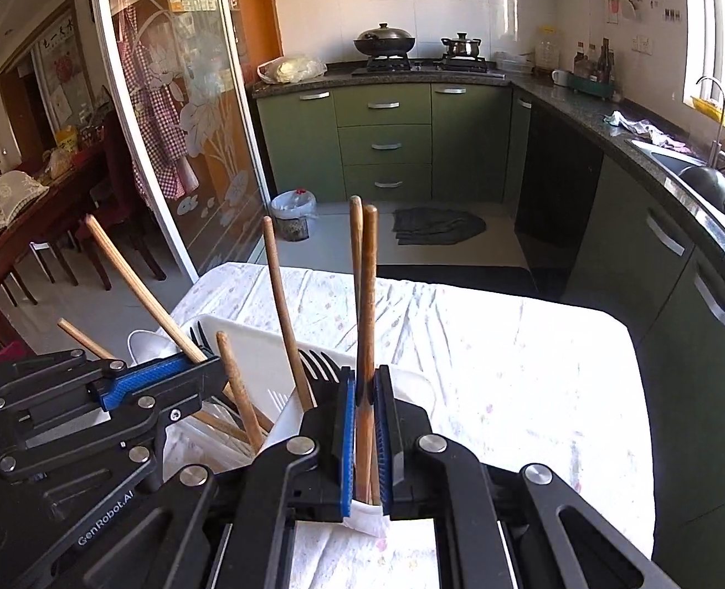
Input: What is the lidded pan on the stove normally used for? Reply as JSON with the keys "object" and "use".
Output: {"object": "lidded pan", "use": "cooking food"}
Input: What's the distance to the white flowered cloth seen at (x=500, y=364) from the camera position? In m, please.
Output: 0.32 m
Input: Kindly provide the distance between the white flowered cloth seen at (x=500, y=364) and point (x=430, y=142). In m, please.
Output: 1.52 m
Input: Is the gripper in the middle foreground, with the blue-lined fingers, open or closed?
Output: The gripper is closed around a wooden handle.
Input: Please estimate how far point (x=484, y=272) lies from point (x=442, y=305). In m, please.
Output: 1.17 m
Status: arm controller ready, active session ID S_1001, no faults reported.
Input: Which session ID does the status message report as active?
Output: S_1001
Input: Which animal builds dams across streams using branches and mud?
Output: The beaver
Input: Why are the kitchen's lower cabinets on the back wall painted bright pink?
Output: They aren't pink; they're green.
